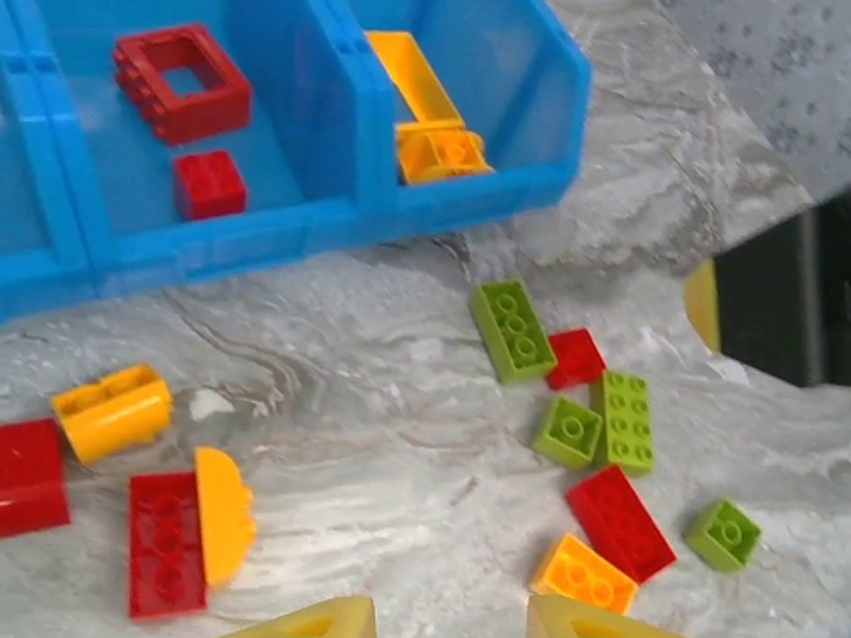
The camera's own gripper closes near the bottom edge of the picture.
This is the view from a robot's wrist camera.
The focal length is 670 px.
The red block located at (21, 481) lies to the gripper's left.
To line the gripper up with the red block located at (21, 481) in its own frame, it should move 18.9 cm to the left and 9.4 cm down.
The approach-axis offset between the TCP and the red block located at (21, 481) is 17.4 cm.
